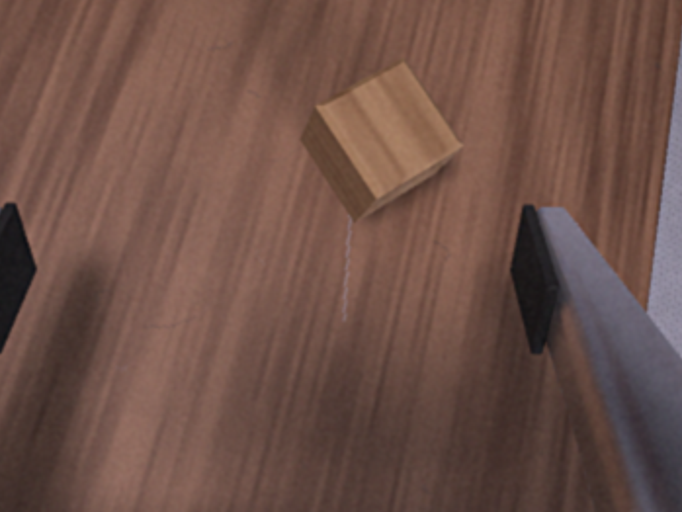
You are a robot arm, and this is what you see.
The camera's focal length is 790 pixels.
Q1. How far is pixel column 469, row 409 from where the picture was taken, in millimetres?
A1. about 192 mm

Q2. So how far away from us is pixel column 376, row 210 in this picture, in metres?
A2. about 0.197 m

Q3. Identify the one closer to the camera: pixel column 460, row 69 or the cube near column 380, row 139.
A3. the cube near column 380, row 139

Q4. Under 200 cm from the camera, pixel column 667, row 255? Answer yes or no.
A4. yes

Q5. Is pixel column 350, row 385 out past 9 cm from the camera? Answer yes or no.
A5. yes

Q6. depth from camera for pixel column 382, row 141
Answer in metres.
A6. about 0.174 m

